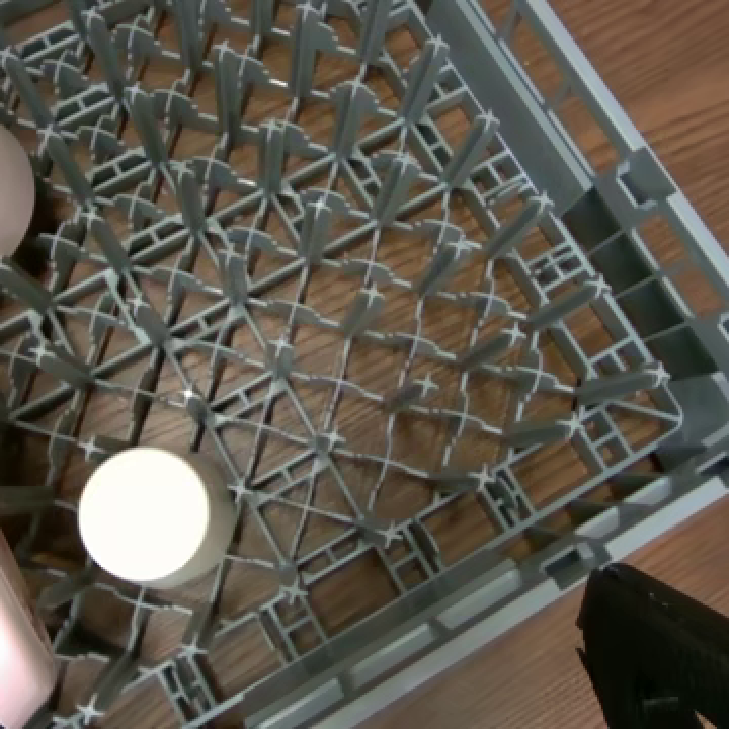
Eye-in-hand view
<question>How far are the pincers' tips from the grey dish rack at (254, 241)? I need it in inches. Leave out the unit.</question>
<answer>13.0</answer>
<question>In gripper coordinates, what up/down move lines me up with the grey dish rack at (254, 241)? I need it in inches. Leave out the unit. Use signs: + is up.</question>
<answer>-1.2</answer>
